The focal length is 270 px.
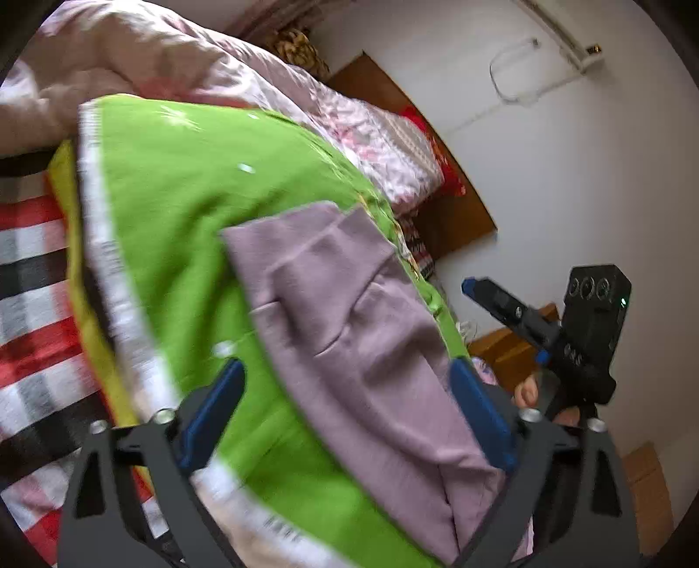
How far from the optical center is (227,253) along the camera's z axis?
0.176 metres

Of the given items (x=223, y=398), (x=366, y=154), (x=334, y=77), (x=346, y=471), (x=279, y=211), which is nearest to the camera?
(x=223, y=398)

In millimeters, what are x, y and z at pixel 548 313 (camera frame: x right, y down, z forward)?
(1259, 168, 1353)

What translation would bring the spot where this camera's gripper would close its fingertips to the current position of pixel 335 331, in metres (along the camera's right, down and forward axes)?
(-0.009, -0.004, 0.051)

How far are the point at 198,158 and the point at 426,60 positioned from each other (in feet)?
6.169

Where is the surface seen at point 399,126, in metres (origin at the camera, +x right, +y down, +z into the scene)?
(0.258, -0.822, 1.188)

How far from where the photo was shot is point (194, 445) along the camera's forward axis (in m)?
0.069

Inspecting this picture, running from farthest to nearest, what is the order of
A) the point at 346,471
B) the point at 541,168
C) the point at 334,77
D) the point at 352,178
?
the point at 334,77 > the point at 541,168 > the point at 352,178 > the point at 346,471

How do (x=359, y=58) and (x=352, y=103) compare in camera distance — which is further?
(x=359, y=58)

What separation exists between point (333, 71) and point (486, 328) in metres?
2.119

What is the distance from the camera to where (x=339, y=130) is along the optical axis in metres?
1.074

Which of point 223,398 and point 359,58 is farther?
point 359,58

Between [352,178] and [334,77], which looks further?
[334,77]

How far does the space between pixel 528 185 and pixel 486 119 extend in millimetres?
480

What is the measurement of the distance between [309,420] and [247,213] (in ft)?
0.528

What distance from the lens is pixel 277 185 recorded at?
9.27 inches

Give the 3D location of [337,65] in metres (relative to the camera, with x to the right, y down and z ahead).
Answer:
(-0.084, -1.606, 1.472)

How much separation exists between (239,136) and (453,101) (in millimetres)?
1671

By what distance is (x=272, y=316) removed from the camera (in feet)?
0.570

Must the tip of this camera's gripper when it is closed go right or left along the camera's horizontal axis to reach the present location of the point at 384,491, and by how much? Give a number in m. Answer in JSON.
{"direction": "right", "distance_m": 0.025}

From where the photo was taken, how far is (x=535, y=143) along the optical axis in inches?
46.91

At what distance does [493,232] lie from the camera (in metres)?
1.467

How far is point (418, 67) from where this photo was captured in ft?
4.289

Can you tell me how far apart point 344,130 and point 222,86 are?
0.833 meters

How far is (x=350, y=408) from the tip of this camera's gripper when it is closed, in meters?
0.062

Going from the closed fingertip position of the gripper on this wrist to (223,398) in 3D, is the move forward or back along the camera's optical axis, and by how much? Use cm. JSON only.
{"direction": "back", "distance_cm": 3.2}

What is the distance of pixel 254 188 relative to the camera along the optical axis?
214 millimetres
